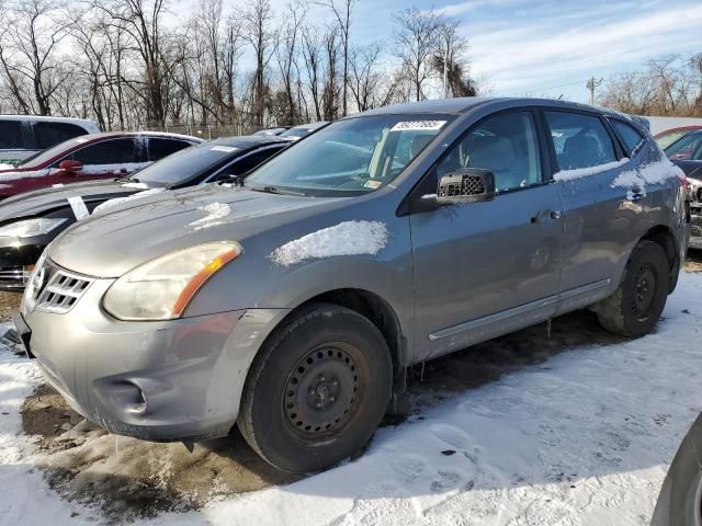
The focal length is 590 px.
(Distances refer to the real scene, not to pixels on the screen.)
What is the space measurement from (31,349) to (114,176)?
5.19 meters

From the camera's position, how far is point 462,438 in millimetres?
2898

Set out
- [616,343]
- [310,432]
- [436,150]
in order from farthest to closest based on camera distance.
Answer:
1. [616,343]
2. [436,150]
3. [310,432]

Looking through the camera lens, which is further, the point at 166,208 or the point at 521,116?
the point at 521,116

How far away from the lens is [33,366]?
382 cm

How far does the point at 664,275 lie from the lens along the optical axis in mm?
4422

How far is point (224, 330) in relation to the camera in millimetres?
2250

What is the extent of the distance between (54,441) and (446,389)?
213 centimetres

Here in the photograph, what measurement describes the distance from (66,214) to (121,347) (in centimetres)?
311

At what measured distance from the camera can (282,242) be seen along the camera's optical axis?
8.02 feet

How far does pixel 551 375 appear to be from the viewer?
3.68 meters

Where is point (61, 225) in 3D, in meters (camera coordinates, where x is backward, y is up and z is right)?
(-4.74, 0.30, -2.32)

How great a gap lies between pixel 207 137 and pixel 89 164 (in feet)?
80.7

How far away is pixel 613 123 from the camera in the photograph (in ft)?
14.0

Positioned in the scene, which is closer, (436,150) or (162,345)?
(162,345)

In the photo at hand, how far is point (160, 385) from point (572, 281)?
2577 millimetres

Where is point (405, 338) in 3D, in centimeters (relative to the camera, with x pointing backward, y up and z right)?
(-285, -36, 26)

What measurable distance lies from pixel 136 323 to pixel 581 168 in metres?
2.92

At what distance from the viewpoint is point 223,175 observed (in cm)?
566

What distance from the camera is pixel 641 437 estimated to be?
292cm

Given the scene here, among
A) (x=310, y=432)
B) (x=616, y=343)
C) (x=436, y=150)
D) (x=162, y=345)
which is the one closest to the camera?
(x=162, y=345)

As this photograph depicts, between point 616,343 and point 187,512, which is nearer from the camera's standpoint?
point 187,512

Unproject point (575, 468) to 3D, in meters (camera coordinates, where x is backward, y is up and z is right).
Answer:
(-2.64, -0.92, 1.00)
